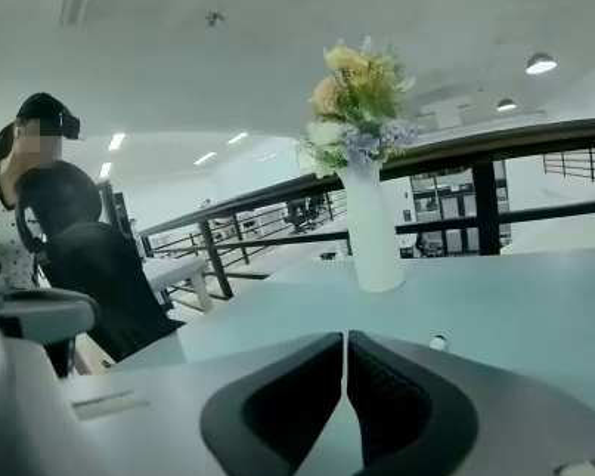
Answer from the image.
The point at [217, 93]: more than 100 centimetres from the lens or not?
=> yes
Is the point at [239, 110] out past 600 centimetres from the camera?
=> no
Would the point at [539, 259] be farther from the viewpoint than the point at [545, 321]?
=> yes
Please report the distance between the lens and the point at [288, 160]. Roughly is fine. Don't use digits.
=> five hundred eighty-seven centimetres
The point at [229, 74] is how far from the camera? Roughly is fine. Don't use digits.
=> two hundred eighty-four centimetres
